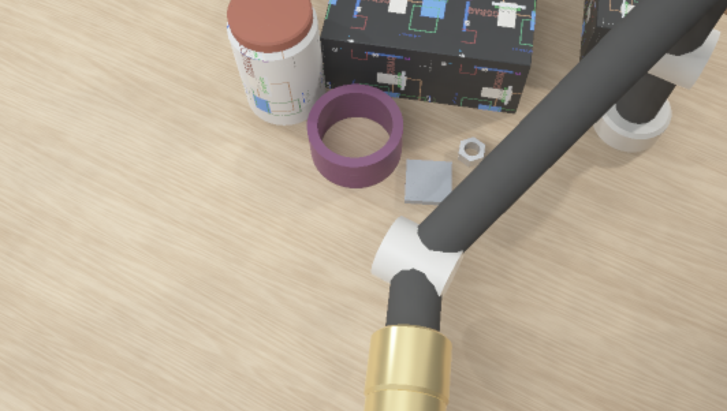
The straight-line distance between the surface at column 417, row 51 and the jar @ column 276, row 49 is 142 mm.
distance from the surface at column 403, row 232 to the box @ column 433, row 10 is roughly 260 mm
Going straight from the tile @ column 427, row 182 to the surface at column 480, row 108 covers 111 mm.
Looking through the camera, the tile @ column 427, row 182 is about 729 mm away.
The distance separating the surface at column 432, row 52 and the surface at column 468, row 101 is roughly 89 mm.
